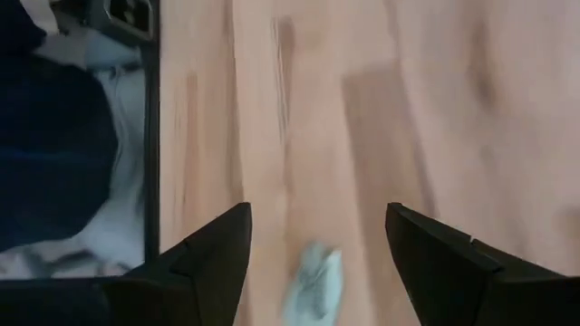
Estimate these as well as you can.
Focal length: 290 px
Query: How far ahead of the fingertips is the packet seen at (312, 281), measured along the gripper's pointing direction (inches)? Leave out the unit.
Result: 2.1
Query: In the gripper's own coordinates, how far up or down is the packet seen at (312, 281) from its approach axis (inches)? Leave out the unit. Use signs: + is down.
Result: 3.2
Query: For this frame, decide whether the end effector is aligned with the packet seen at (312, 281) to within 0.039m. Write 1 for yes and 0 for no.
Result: 0
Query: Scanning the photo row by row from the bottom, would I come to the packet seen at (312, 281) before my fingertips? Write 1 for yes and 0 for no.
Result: 1
